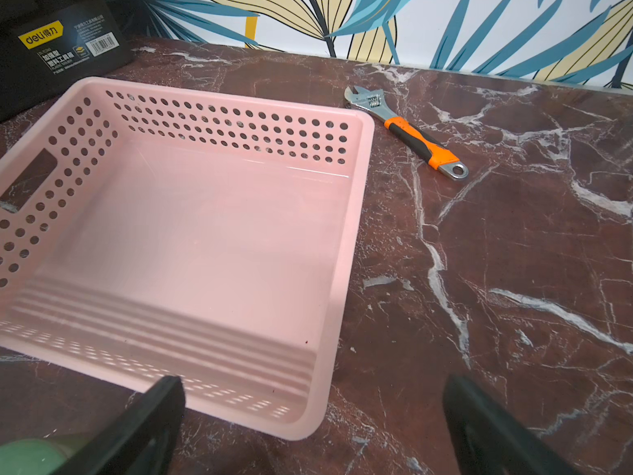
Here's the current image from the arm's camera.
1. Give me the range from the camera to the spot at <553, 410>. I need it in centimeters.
about 22.8 centimeters
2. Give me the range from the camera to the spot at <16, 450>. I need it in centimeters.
about 15.0 centimeters
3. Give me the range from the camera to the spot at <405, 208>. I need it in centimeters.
about 31.6 centimeters
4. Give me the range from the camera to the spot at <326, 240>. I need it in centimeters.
about 29.6 centimeters
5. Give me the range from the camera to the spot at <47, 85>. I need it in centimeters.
about 41.0 centimeters
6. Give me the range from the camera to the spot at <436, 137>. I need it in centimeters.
about 36.5 centimeters
